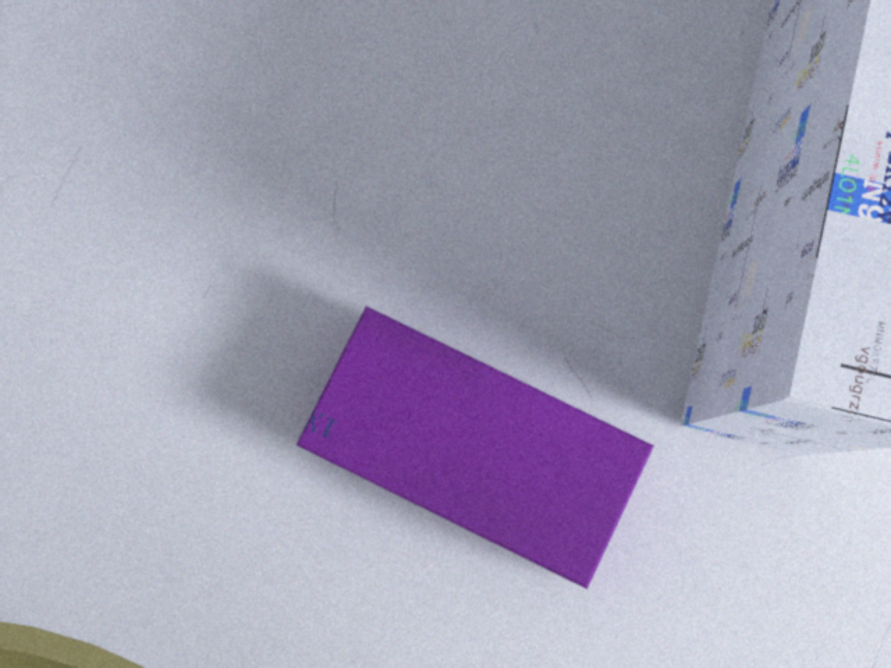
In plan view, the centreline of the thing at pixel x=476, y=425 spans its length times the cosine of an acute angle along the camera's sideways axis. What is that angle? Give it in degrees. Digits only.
26
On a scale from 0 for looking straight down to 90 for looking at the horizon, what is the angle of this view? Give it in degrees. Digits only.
7
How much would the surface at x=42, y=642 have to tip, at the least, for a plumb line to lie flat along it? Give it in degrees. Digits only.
90
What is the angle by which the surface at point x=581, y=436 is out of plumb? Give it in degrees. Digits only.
90
